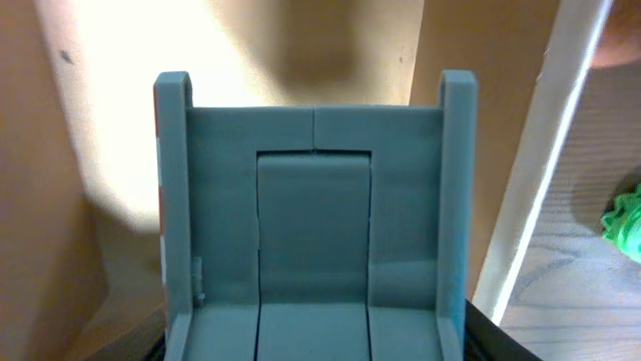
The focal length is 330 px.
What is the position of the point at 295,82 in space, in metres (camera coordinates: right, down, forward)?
(-0.011, -0.050, 0.170)

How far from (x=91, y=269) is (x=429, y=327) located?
19.9 cm

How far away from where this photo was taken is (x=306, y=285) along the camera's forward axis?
6.9cm

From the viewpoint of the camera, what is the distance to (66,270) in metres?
0.17

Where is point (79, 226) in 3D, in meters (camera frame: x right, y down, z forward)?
(-0.131, 0.026, 0.178)

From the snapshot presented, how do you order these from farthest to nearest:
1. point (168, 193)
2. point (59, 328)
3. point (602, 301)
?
point (602, 301) > point (59, 328) > point (168, 193)

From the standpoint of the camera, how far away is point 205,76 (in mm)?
164

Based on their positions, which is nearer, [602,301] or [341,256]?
[341,256]

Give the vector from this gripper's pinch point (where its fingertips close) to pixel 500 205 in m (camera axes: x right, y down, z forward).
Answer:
(0.059, -0.026, 0.010)

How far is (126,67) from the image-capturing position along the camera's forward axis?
159 mm

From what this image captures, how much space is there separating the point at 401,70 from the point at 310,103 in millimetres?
51

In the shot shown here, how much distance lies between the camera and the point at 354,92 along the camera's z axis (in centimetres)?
17.5

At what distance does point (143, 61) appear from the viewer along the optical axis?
0.16 meters

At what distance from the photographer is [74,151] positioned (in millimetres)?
171

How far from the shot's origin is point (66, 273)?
16.7cm

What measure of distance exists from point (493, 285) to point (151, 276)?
0.19 metres

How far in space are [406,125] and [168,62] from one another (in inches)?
5.56

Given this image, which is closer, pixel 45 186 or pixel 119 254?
pixel 45 186

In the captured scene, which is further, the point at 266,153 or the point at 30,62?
the point at 30,62

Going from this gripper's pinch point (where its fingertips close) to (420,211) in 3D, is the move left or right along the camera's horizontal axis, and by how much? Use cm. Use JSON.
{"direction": "right", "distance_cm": 2.1}

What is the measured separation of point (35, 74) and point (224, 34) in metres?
0.09

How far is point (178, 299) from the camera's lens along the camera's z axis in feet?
0.21

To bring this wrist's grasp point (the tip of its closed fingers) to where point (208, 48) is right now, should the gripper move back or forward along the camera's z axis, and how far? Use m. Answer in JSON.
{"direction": "forward", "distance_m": 0.065}

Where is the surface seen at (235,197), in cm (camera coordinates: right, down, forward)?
(-1.7, 0.4, 6.6)

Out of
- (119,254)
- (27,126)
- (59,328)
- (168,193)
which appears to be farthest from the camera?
(119,254)

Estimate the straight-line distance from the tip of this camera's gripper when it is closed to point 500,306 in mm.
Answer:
68

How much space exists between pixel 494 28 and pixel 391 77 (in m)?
0.07
